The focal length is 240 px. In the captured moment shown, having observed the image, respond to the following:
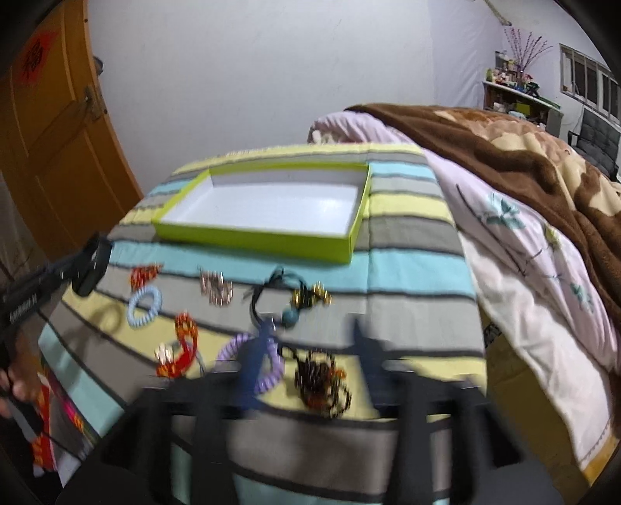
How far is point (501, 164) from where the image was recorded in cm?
40.0

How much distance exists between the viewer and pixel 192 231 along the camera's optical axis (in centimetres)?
25.9

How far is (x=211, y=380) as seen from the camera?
0.068 meters

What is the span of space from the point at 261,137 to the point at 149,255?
1.208m

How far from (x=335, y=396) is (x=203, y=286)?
164 mm

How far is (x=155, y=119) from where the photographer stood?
3.151 ft

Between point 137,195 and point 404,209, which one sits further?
point 137,195

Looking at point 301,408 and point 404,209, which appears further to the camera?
point 404,209

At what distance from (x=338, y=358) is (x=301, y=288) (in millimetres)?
66

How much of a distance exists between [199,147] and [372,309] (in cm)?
139.5

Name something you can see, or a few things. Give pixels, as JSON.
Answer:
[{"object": "beaded bracelet", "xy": [320, 379]}]

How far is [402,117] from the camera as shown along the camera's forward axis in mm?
550

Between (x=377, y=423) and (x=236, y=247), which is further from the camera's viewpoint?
(x=236, y=247)

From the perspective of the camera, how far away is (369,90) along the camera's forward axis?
120.4 centimetres

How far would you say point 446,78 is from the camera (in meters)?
1.202

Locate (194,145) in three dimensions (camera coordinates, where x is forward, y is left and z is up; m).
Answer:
(1.154, 0.663, 0.668)

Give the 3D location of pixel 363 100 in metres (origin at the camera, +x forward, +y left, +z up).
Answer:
(1.246, -0.352, 1.022)

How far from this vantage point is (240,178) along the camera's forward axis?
0.368 metres
